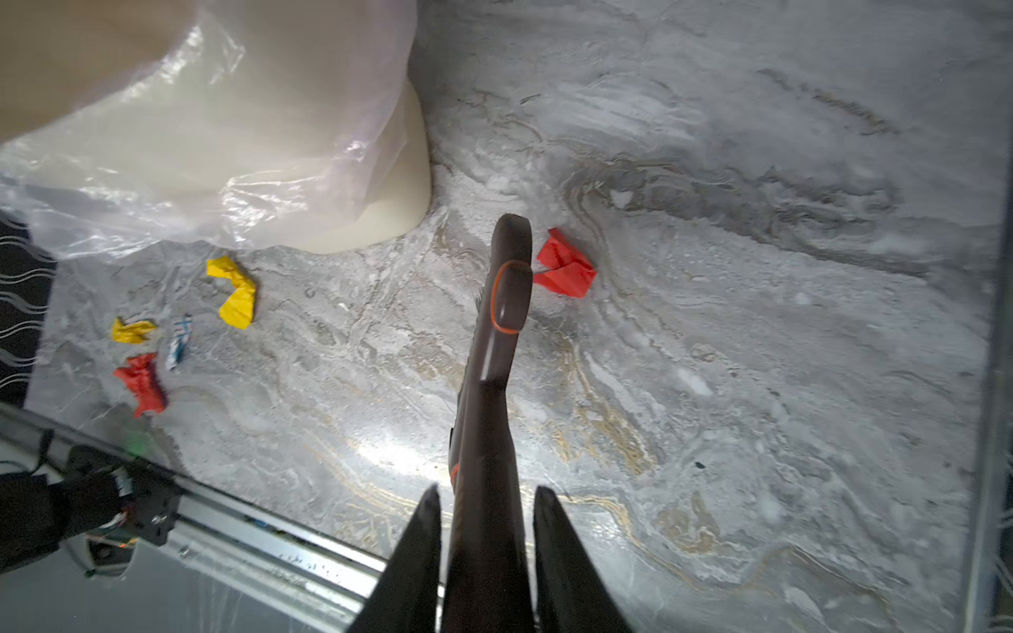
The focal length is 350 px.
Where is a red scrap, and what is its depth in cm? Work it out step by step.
Pixel: (135, 374)
Edge pixels: (133, 356), (144, 412)
Span in pixels = √((144 - 133)² + (412 - 356)²) = 57 px
Actual span ≈ 7.5 cm
Depth = focal length × actual span / span in pixels = 350 × 7.5 / 57 = 46.1 cm
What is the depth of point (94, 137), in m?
0.167
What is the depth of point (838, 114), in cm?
31.7
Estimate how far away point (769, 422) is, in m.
0.308
